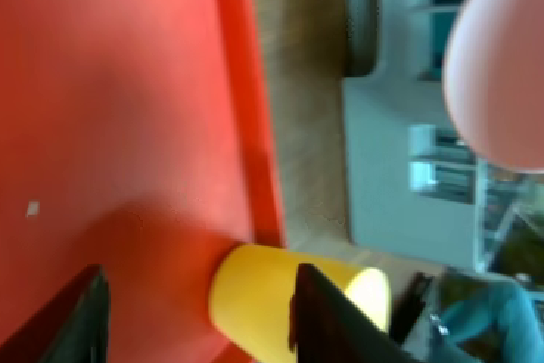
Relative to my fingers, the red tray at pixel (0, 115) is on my left.
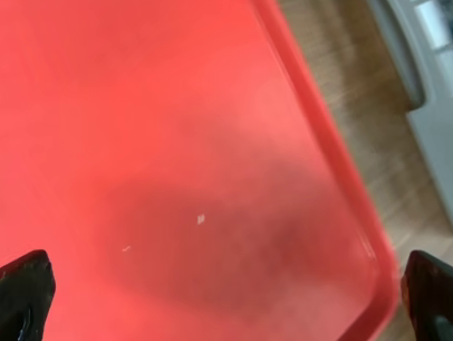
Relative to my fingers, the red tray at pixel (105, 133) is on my left.
